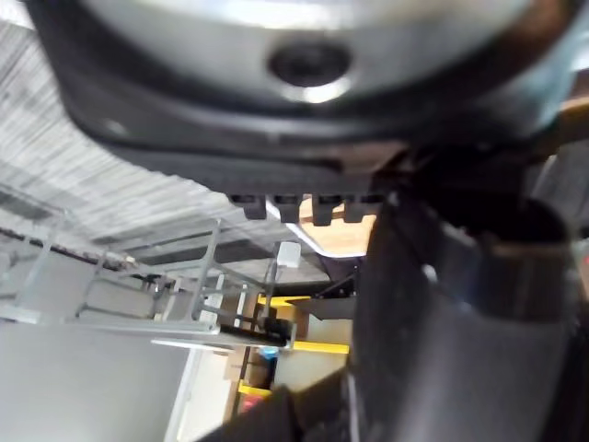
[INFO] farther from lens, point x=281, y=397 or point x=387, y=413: Point x=281, y=397
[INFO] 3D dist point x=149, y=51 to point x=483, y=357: 7 centimeters
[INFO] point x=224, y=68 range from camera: 4 centimeters
